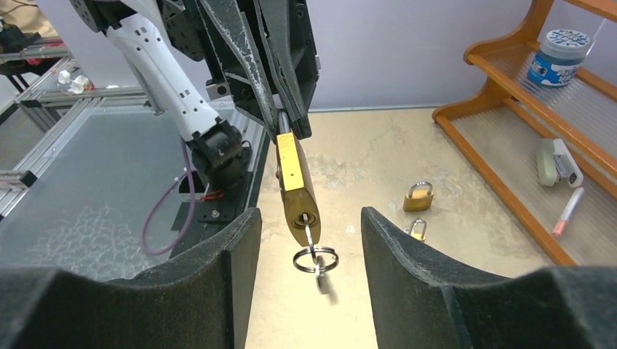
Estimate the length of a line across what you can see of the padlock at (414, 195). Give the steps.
True size ≈ 4.7 cm
Edge pixels: (405, 194), (432, 199)
Size in pixels = √((432 - 405)² + (199 - 194)²) = 27 px
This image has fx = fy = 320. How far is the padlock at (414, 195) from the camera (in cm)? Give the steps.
Depth = focal length · true size / size in pixels = 320 · 4.7 / 27 = 55.7 cm
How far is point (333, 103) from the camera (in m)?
0.835
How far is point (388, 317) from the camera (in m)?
0.095
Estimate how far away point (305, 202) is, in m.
0.114
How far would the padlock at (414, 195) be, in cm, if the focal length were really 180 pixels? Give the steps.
Depth = focal length · true size / size in pixels = 180 · 4.7 / 27 = 31.3 cm
